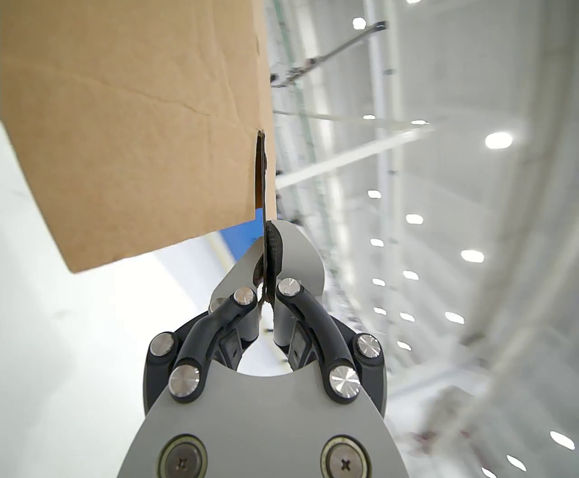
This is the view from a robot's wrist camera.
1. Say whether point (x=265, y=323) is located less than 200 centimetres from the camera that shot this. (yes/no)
no
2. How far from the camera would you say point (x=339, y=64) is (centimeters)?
389
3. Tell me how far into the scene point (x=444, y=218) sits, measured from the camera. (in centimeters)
377
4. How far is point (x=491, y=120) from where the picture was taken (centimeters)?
248
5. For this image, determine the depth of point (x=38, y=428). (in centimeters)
20
